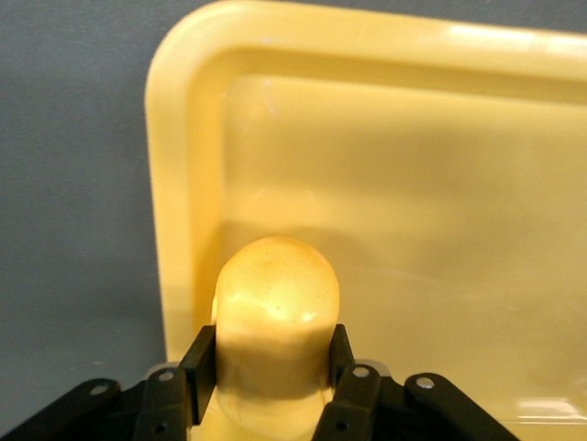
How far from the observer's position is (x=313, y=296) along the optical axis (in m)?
0.147

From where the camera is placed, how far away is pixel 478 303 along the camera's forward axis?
20.7 centimetres

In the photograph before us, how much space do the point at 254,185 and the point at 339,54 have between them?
6.8 centimetres

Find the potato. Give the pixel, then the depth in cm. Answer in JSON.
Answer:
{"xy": [276, 317], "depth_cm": 14.2}

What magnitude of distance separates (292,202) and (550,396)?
0.758 feet

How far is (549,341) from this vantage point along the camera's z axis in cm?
22.3

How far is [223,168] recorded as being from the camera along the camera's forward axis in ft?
0.540

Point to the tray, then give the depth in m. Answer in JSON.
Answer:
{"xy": [182, 184], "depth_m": 0.143}

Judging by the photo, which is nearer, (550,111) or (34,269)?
(550,111)

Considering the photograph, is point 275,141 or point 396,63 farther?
point 275,141

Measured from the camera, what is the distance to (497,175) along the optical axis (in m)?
0.175

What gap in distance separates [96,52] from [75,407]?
0.436ft

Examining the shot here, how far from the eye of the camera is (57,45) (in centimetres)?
14.4

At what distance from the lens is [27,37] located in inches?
5.62

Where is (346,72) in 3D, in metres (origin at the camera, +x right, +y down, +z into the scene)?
(0.021, -0.064, 0.148)

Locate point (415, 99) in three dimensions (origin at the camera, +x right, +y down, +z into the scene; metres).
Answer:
(0.054, -0.056, 0.159)

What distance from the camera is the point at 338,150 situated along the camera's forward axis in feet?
0.545

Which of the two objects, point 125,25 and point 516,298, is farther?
point 516,298

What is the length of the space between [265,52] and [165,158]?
0.056 meters
